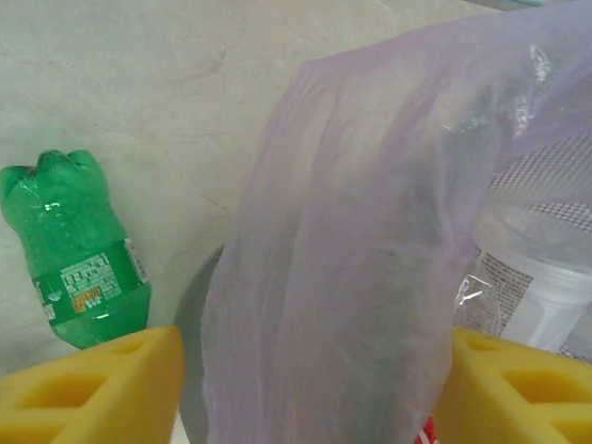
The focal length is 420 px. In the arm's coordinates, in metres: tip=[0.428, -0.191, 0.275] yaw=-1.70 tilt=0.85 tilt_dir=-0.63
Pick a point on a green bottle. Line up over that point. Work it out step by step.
Green bottle: at (70, 253)
Going straight down, the gripper lands at: (302, 347)
Offset right in the image ≈ -0.048 m
Offset up in the image ≈ 0.038 m
Image right, in the arm's axes = (cos(yaw), sin(yaw)) = (cos(-1.70), sin(-1.70)) = (-0.129, -0.992)
Image up, in the arm's axes = (-sin(yaw), cos(yaw)) = (0.992, -0.129)
Move = offset right × image right + offset up × image up = -0.048 × (-0.129, -0.992) + 0.038 × (0.992, -0.129) = (0.044, 0.043) m
Target = tip + move = (0.428, -0.191) + (0.044, 0.043) = (0.472, -0.148) m
Distance to move = √(0.044² + 0.043²) = 0.062 m
Lined up already (within 0.02 m)? 0.062 ≥ 0.02, so no
